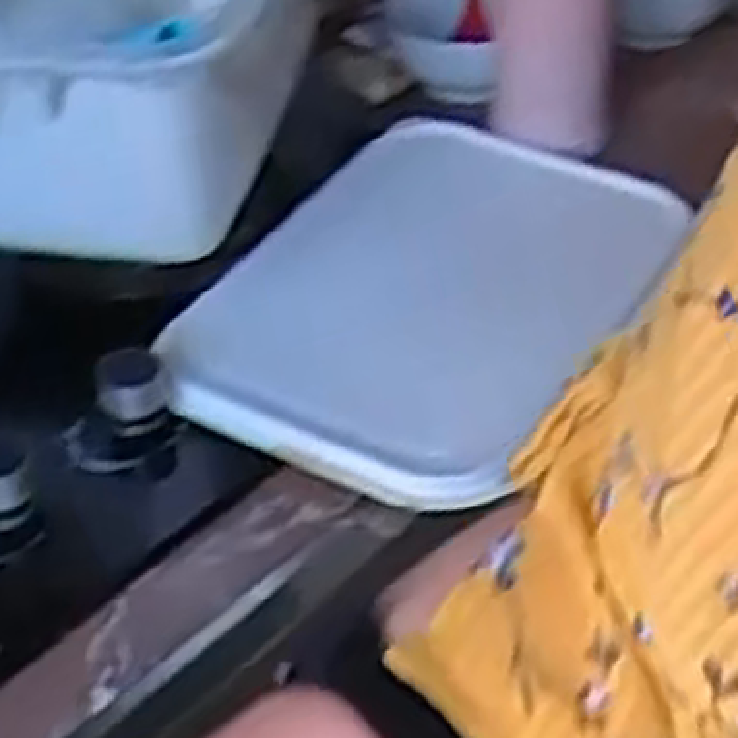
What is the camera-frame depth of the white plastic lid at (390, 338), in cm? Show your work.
Edges: (170, 406), (691, 210)
True span across the view ≈ 33.0 cm
Span in pixels = √((691 - 170)² + (406 - 210)²) = 557 px
Focal length ≈ 1420 px
Depth = focal length · true span / span in pixels = 1420 · 33.0 / 557 = 84.1 cm
